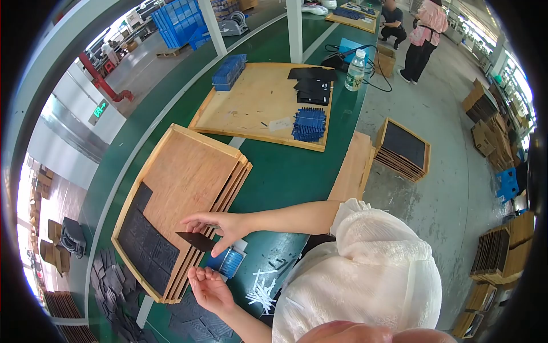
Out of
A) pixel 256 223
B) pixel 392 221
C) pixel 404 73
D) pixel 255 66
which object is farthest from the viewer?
pixel 404 73

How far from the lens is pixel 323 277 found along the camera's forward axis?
0.905ft

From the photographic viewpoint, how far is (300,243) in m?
0.414

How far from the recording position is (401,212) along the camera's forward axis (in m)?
1.044

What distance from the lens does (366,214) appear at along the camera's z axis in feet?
0.894

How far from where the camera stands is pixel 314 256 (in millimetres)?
481

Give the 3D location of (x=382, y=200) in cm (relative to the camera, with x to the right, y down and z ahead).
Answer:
(79.7, 21.8, 109.5)

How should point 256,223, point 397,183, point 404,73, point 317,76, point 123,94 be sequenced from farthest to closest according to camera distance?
point 123,94, point 404,73, point 397,183, point 317,76, point 256,223

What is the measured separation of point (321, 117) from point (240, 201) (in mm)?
344

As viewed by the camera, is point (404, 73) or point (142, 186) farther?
point (404, 73)

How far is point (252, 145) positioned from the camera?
0.526m

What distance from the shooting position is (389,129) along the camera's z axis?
1.079 meters

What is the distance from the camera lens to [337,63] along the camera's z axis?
0.629 m

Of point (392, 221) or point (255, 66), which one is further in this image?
point (255, 66)

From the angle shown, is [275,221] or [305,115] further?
[305,115]

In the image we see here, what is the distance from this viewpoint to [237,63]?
2.052 feet

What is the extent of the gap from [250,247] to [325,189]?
24.7 cm

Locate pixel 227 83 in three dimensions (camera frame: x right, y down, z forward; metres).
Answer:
(-0.179, -0.339, 0.604)

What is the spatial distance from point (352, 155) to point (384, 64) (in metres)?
1.415

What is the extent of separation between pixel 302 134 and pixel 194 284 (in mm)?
474

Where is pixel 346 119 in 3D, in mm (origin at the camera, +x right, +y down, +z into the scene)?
(244, -175, 537)

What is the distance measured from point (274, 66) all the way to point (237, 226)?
0.651 meters

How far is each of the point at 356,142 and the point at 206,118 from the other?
31.35 inches
